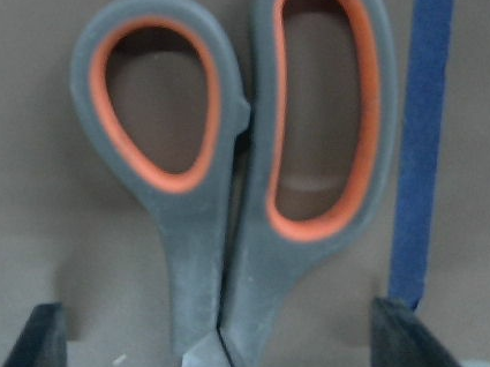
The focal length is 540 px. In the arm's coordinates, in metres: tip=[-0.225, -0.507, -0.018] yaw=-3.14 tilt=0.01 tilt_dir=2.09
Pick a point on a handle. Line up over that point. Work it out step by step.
Handle: pixel (277, 249)
Where the gripper would land: (215, 317)
Gap right in the picture ≈ 0.015 m
Gap up in the picture ≈ 0.026 m
Picture right, in the arm's axes = (cos(yaw), sin(yaw)) = (cos(-3.14), sin(-3.14)) = (-1.000, -0.002)
Picture up, in the arm's axes = (-sin(yaw), cos(yaw)) = (0.002, -1.000)
Move = gap right × picture right + gap up × picture up = 0.015 × (-1.000, -0.002) + 0.026 × (0.002, -1.000) = (-0.015, -0.026) m
New position = tip + move = (-0.225, -0.507) + (-0.015, -0.026) = (-0.240, -0.533) m
Length of the move = √((-0.015)² + (-0.026)²) = 0.030 m
Lined up to begin with (within 0.02 m)? 0.030 ≥ 0.02, so no
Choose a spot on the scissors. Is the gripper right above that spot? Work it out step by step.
Scissors: pixel (227, 290)
Where the gripper would land: (215, 317)
Gap right in the picture ≈ 0.002 m
Gap up in the picture ≈ 0.015 m
Picture right, in the arm's axes = (cos(yaw), sin(yaw)) = (cos(-3.14), sin(-3.14)) = (-1.000, -0.002)
Picture up, in the arm's axes = (-sin(yaw), cos(yaw)) = (0.002, -1.000)
Move = gap right × picture right + gap up × picture up = 0.002 × (-1.000, -0.002) + 0.015 × (0.002, -1.000) = (-0.002, -0.015) m
New position = tip + move = (-0.225, -0.507) + (-0.002, -0.015) = (-0.227, -0.522) m
Length of the move = √((-0.002)² + (-0.015)²) = 0.015 m
Lined up (within 0.02 m)? 0.015 < 0.02, so yes
